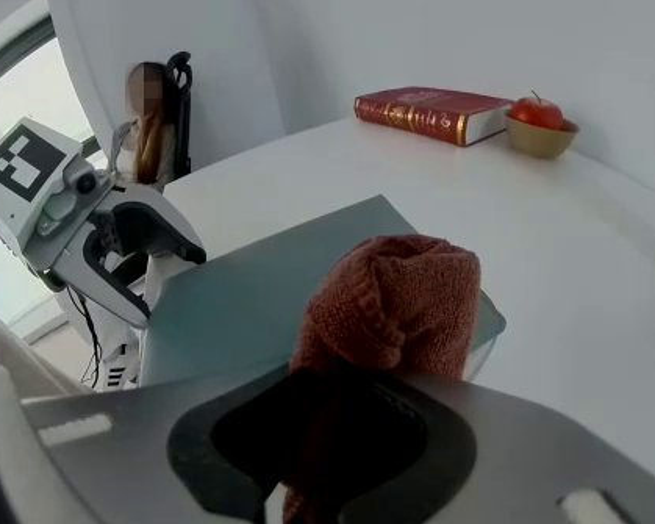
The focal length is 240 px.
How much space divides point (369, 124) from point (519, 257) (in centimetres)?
39.8

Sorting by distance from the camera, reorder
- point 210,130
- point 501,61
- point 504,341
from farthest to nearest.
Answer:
point 210,130 → point 501,61 → point 504,341

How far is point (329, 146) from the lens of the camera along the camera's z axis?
37.8 centimetres

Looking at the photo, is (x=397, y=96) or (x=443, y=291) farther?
(x=397, y=96)

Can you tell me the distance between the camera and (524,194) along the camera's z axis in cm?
20.5

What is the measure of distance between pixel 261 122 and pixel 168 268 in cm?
133.7

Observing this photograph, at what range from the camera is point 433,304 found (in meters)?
0.089

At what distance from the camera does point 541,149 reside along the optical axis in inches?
9.19

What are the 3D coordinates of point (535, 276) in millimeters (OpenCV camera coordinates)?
(153, 13, 142)

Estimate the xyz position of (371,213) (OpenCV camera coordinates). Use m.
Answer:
(0.038, -0.042, 0.202)

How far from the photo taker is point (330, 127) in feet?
1.516

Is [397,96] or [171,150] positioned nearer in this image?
[397,96]

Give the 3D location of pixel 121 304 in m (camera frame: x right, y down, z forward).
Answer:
(-0.155, 0.035, 0.145)

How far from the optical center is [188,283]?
184mm

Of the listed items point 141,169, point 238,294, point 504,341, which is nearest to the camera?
point 504,341

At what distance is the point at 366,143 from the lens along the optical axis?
0.361 m

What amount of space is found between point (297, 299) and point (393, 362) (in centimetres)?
8.5

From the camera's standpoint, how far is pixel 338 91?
0.737 m

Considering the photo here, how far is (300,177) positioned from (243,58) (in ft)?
4.115

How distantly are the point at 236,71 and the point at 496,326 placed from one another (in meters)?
1.510

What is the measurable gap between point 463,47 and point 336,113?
580 millimetres

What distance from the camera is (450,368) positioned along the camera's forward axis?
0.098 metres

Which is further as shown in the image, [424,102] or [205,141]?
[205,141]
